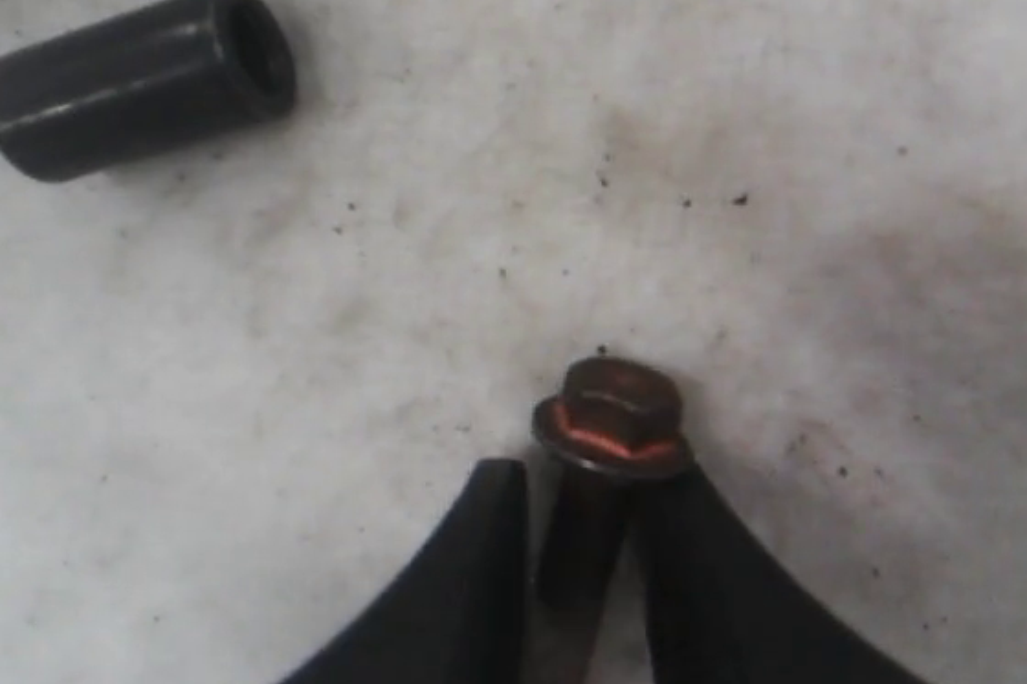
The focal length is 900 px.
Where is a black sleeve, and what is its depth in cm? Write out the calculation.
Position in the image: (149, 79)
Endpoints: (120, 15), (160, 152)
Span in pixels = √((160 - 120)² + (152 - 15)²) = 143 px
Physical span ≈ 1.7 cm
Distance from the camera = focal length × physical span / span in pixels = 900 × 1.7 / 143 = 10.7 cm
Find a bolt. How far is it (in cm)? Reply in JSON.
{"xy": [609, 413], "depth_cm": 10.7}
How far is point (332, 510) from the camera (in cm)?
13.0
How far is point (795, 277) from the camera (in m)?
0.11
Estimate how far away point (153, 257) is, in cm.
12.8
